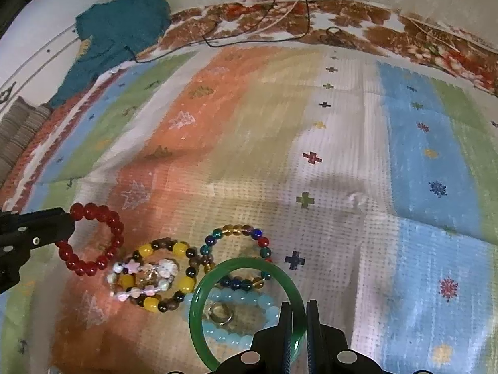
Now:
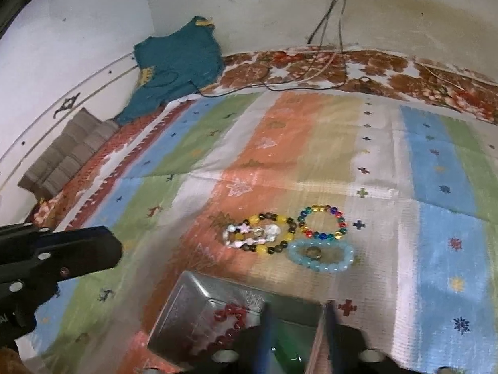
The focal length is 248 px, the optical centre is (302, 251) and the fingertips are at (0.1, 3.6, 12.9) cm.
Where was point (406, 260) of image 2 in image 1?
[367, 323]
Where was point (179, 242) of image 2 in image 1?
[66, 288]
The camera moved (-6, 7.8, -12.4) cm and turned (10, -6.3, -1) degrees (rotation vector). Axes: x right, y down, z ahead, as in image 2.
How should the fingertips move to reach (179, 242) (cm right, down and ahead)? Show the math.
Same point in image 1: (66, 288)
Lens distortion: too large to triangulate
Depth by eye ≈ 31.3 cm
Right of the camera ≈ -17.0 cm
Down from the camera ≈ -1.3 cm
Offset = (right, down, depth) − fingertips = (-17.0, -1.3, 31.3) − (0.1, 3.6, 12.9) = (-17.1, -4.9, 18.4) cm
Between the fingers? no
